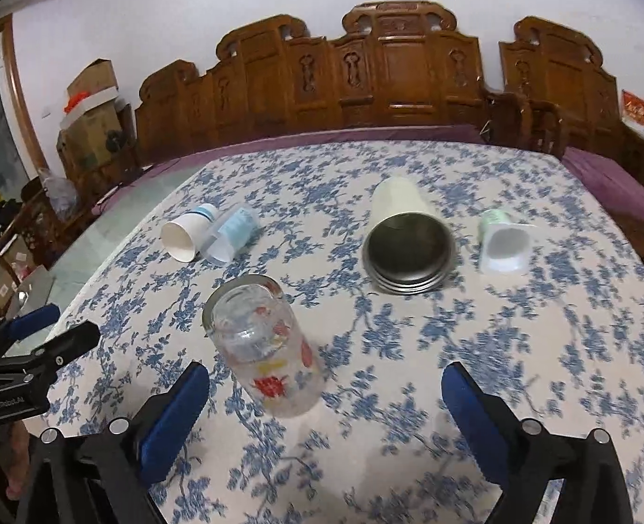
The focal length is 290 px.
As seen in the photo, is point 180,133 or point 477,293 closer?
point 477,293

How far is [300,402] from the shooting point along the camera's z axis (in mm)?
198

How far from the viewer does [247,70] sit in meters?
1.255

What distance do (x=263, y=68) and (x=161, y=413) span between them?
5.215 ft

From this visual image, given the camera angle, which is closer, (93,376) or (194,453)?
(194,453)

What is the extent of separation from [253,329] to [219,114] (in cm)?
163.8

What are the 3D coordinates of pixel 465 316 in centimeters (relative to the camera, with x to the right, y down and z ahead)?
(13.8, 5.1, 24.9)

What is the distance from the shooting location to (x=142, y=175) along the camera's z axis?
149.4cm

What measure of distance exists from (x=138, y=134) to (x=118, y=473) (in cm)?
226.2

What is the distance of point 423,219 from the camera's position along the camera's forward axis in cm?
27.8

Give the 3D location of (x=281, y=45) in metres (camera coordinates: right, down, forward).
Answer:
(-0.206, -1.103, 1.142)

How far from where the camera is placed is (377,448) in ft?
0.573

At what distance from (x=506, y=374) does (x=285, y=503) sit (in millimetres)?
205

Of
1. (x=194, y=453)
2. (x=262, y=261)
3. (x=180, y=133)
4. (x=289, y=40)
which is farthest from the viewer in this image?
(x=180, y=133)

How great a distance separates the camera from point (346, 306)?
288 millimetres

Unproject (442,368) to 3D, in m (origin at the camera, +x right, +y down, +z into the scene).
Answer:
(0.102, 0.087, 0.214)

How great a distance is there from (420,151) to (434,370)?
0.524 m

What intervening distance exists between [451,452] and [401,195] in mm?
239

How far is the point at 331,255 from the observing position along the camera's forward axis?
0.354 meters

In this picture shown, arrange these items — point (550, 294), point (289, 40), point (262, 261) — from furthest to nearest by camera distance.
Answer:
point (289, 40), point (262, 261), point (550, 294)

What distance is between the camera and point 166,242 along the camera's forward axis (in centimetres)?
40.2

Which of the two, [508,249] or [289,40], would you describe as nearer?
[508,249]

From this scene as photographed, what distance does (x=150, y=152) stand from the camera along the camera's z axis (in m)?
1.666
